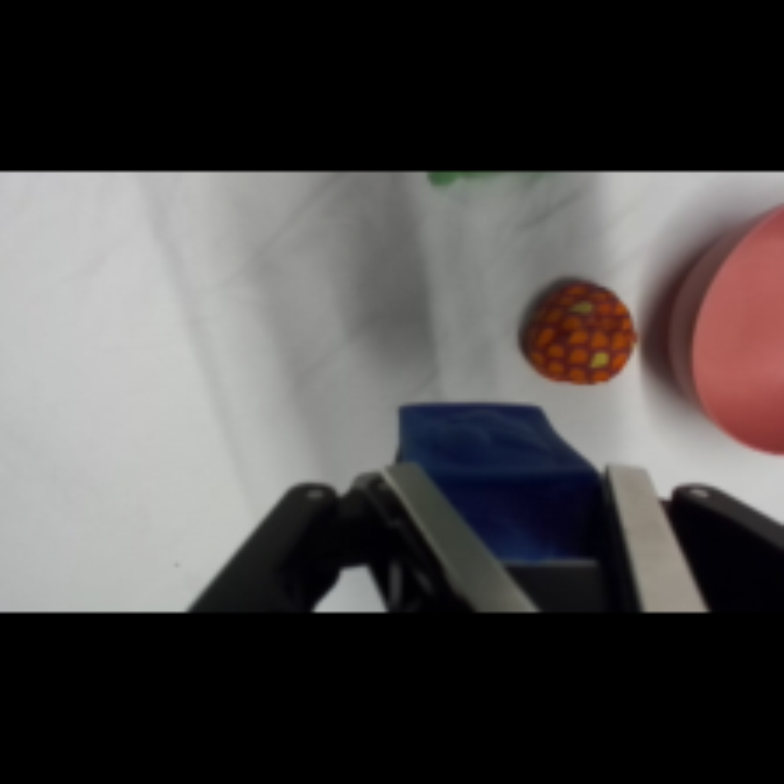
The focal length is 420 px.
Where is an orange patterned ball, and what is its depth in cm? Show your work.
Location: (582, 337)
Endpoints: (553, 381), (611, 293)
Span in pixels = sqrt((611 - 553)**2 + (381 - 293)**2) = 105 px
Physical span ~ 7.0 cm
Distance = focal length * physical span / span in pixels = 420 * 7.0 / 105 = 28.0 cm
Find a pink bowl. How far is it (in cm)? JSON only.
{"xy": [729, 316], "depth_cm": 32.5}
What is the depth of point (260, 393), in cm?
33.5
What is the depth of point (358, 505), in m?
0.112
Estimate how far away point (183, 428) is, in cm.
34.1
